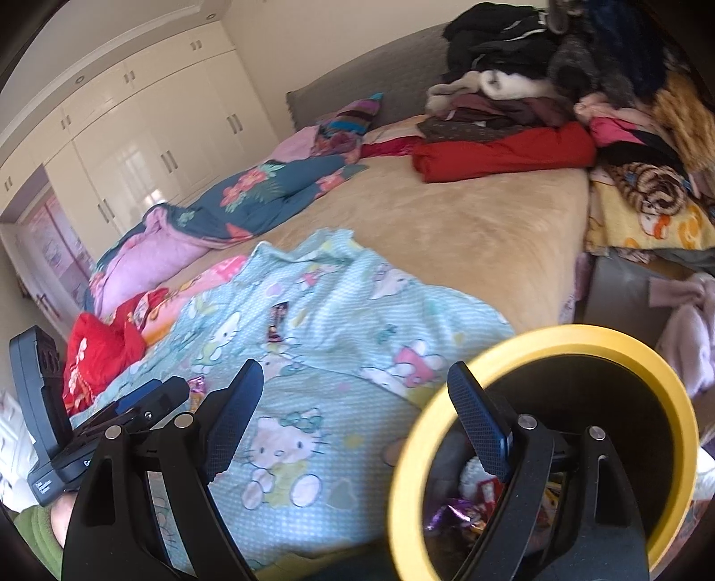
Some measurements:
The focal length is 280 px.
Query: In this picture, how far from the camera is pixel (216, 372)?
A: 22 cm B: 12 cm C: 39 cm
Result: C
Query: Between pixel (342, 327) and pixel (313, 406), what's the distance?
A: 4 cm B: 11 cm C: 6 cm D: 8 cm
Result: B
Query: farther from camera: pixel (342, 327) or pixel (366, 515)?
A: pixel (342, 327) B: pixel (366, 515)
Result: A
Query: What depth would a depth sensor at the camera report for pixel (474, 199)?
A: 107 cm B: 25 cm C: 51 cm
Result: C
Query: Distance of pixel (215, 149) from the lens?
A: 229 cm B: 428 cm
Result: A
